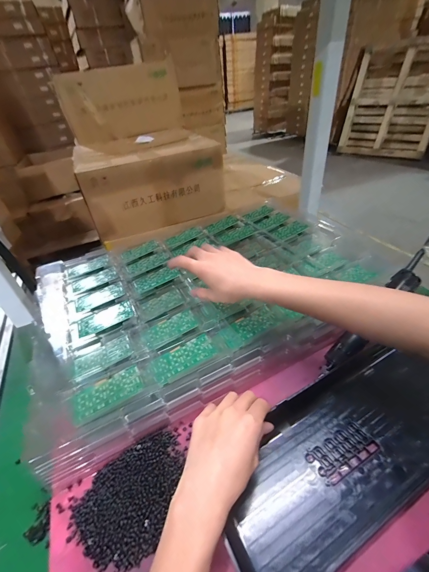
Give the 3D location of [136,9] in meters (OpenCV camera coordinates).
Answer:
(-0.498, -1.774, 1.703)

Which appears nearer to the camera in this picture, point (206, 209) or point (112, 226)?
point (112, 226)

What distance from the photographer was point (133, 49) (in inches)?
74.05

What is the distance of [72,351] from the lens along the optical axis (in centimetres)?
41.9

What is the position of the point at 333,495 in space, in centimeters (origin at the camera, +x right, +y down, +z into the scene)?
(13.1, 23.0, 29.2)

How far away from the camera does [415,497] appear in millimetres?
283

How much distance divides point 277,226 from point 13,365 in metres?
0.630

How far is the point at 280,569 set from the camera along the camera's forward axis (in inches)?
9.98

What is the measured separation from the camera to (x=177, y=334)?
1.425 feet

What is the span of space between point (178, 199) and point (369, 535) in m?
1.072

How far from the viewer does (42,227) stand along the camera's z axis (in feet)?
7.066

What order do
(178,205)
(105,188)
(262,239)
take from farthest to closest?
(178,205)
(105,188)
(262,239)

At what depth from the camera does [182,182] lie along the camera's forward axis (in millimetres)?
1053

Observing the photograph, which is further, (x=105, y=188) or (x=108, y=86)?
(x=108, y=86)

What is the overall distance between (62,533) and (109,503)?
5.8 cm

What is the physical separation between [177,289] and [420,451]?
425mm

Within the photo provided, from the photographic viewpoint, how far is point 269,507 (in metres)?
0.290

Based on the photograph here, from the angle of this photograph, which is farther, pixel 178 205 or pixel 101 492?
pixel 178 205

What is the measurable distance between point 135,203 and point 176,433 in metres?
0.890

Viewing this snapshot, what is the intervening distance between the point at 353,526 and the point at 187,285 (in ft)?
1.349

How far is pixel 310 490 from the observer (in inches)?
11.72

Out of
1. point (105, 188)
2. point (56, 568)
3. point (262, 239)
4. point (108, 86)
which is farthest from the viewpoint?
point (108, 86)

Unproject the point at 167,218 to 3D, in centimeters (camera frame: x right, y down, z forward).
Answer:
(-19.7, -28.6, 111.7)
